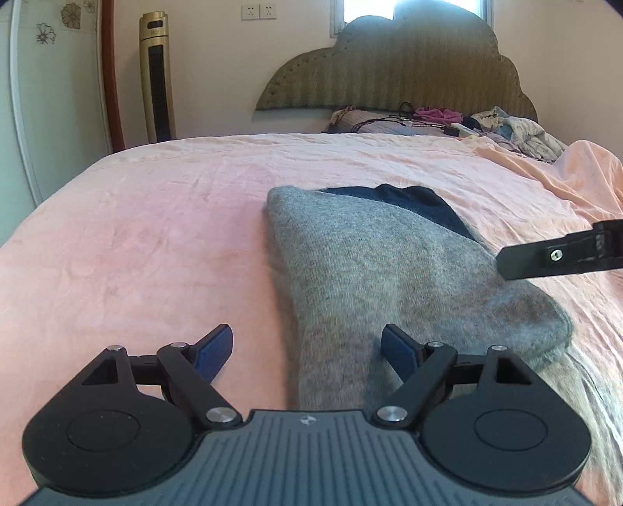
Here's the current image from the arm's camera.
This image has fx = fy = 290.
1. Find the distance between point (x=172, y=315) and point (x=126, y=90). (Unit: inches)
57.4 in
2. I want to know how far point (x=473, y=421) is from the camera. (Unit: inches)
Somewhere near 2.0 in.
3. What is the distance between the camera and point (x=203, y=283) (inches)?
Somewhere near 8.9 in.
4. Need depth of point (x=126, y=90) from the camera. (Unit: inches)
Around 41.5 in.
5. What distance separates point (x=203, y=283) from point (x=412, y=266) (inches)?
My estimate is 6.4 in.
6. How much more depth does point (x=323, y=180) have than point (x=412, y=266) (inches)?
My estimate is 8.9 in.
